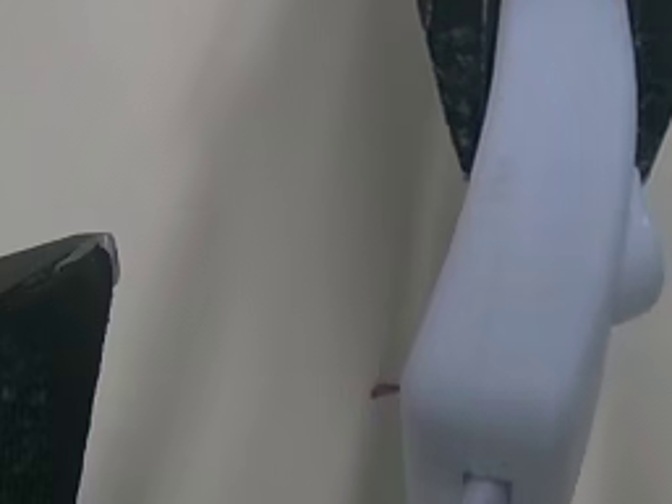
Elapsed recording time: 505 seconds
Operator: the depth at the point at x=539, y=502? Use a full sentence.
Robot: Seen from the camera, the point at x=539, y=502 lies at a depth of 8.7 cm.
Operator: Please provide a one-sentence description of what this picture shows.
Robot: The picture shows a smooth, elongated object in front of a plain, pale surface, with dark, pointed gripper-like parts at the edges of the view.
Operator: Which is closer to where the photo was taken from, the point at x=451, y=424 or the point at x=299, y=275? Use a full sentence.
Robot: The point at x=451, y=424 and the point at x=299, y=275 differ in depth, and the closer of them is the point at x=451, y=424.
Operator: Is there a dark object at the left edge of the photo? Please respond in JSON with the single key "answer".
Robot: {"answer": "yes"}
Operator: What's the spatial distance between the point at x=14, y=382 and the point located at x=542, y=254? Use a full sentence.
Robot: The straight-line distance between the point at x=14, y=382 and the point located at x=542, y=254 is 4.4 cm.
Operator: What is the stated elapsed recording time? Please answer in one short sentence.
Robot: The elapsed recording time is 505 seconds.
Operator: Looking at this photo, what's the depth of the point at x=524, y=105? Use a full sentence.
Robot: The point at x=524, y=105 is at a depth of 9.7 cm.
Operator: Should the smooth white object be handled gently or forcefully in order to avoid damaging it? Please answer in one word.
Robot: Gently
